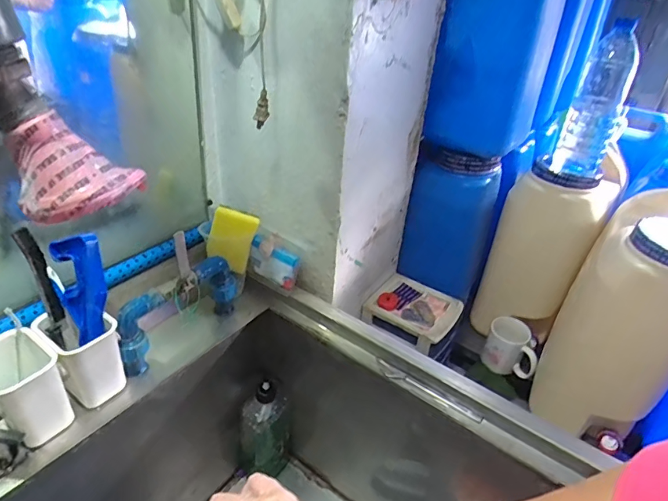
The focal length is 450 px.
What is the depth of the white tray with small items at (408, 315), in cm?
90.4
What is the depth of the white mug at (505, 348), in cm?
95.6
